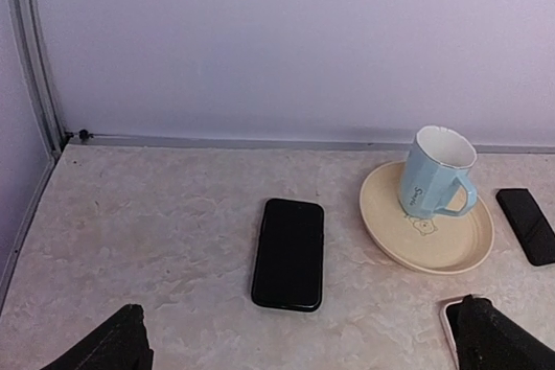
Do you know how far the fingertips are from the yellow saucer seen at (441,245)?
About 41.8 cm.
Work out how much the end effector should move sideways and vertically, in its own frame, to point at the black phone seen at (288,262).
Move 1.0 cm left and 20.9 cm down.
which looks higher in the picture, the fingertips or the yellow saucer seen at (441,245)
In the picture, the yellow saucer seen at (441,245) appears higher than the fingertips.
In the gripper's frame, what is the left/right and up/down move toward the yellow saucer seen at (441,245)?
Shift 19.2 cm right and 23.5 cm down.
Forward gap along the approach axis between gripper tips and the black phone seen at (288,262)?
23.9 cm.
